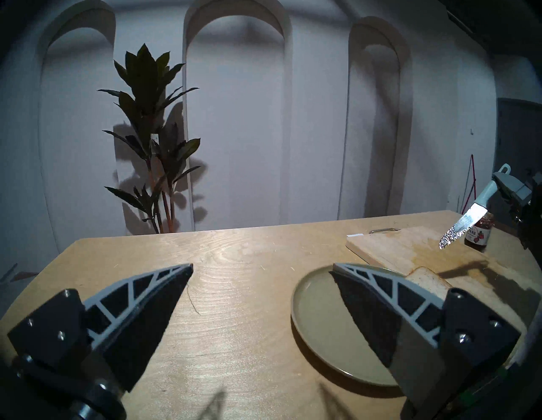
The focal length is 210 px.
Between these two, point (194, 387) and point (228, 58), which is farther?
point (228, 58)

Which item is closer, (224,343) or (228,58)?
(224,343)

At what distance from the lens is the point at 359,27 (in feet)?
5.445

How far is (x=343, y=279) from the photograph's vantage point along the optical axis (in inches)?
3.92

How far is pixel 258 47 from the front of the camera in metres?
1.530

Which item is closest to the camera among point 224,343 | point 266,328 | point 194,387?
point 194,387

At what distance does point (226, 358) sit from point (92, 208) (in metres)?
1.944

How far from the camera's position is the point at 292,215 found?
179.7 cm

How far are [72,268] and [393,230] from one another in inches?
27.68

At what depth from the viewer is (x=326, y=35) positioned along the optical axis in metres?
1.444

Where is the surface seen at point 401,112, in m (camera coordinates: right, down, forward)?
(1.408, -0.999, 1.951)

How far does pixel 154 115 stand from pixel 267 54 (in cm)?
104.1

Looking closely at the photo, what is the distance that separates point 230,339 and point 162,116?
59.65 inches

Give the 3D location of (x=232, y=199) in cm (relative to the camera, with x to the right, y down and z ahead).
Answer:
(-30.7, -8.2, 181.5)

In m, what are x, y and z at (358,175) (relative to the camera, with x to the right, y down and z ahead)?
(0.942, -0.341, 2.072)

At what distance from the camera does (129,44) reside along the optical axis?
113.5 cm

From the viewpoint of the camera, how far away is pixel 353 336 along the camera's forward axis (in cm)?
20.9

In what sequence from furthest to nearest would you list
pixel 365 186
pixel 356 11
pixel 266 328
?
pixel 365 186
pixel 356 11
pixel 266 328

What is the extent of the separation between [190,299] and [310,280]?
0.565ft

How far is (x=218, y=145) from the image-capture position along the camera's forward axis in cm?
166.9

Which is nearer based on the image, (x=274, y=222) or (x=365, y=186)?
(x=274, y=222)

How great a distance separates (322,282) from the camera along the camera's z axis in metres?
0.296

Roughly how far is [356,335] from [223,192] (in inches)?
65.63
